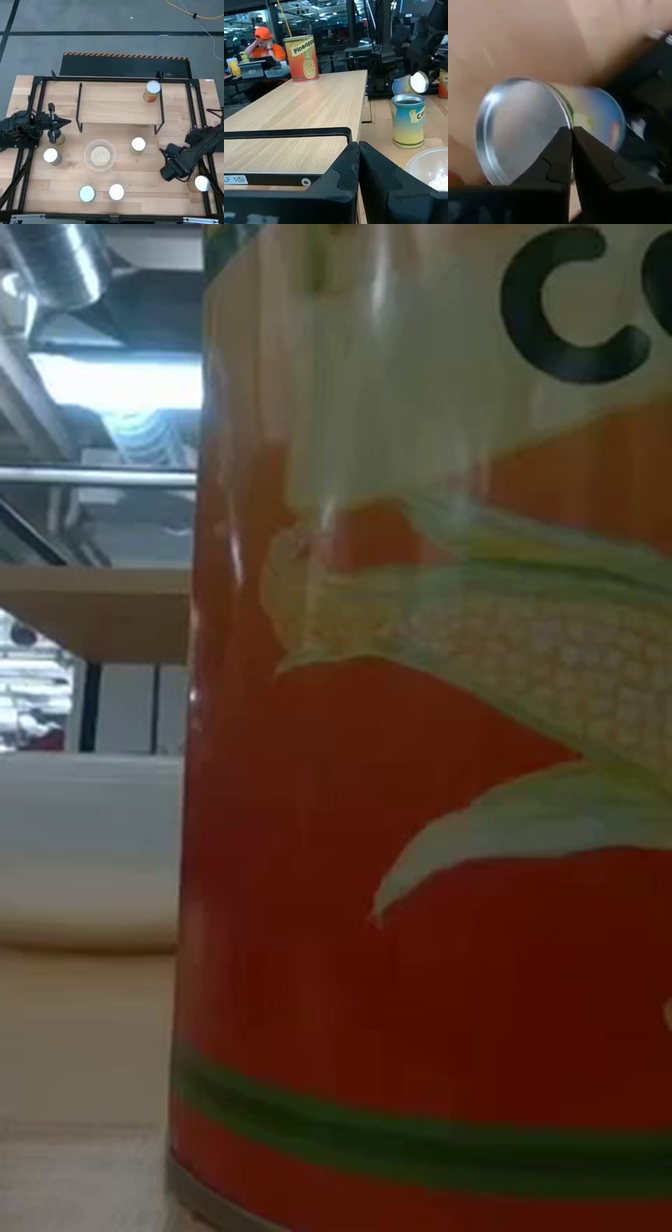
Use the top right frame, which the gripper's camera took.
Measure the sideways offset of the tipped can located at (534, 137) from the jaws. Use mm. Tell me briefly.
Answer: About 22 mm left.
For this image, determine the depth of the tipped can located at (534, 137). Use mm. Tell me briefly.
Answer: Roughly 129 mm from the viewpoint.
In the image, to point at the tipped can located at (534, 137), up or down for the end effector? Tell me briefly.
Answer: The gripper should go down.
